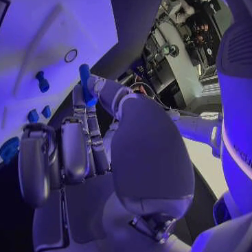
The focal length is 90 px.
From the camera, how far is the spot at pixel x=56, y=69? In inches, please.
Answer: The camera is 4 in from the spot at pixel x=56, y=69.
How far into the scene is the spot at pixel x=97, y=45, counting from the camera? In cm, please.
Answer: 14 cm from the camera.
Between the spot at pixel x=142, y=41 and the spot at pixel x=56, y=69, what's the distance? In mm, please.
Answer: Best guess: 341 mm.
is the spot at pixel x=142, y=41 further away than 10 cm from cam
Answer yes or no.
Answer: Yes
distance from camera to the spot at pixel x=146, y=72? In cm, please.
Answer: Depth: 56 cm.
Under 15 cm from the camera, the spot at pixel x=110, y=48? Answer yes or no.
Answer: No
